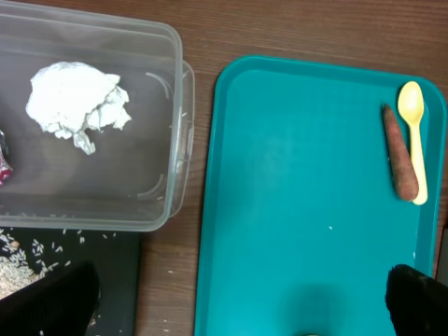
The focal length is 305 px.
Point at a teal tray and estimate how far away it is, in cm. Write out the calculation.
Pixel: (307, 187)
Endpoints: (205, 193), (438, 216)
Size in pixels = √((438 - 205)² + (216 - 193)²) = 234 px
Real size ≈ 30.5 cm
Distance from the camera = focal length · real size / size in pixels = 305 · 30.5 / 234 = 39.8 cm
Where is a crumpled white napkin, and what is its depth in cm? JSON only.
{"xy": [75, 101], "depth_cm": 31.1}
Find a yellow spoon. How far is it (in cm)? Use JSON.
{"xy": [415, 130], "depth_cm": 39.0}
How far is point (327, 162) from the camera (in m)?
0.388
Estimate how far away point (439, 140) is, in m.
0.394
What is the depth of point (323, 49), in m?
0.389
